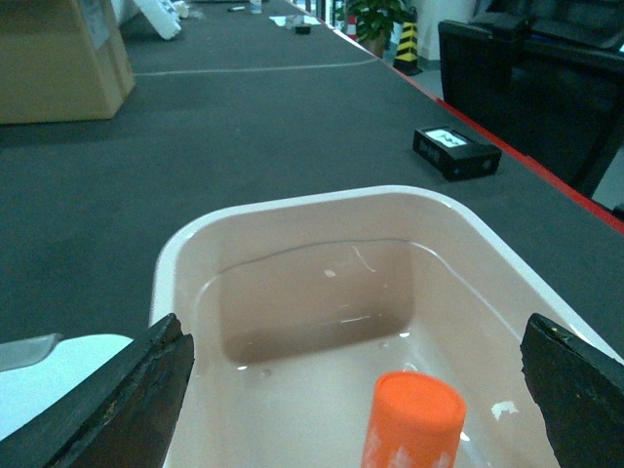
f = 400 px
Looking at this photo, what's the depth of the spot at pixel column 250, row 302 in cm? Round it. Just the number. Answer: 34
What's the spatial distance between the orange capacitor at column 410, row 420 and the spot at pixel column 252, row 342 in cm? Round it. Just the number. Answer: 19
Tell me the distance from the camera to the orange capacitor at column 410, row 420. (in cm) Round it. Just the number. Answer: 20
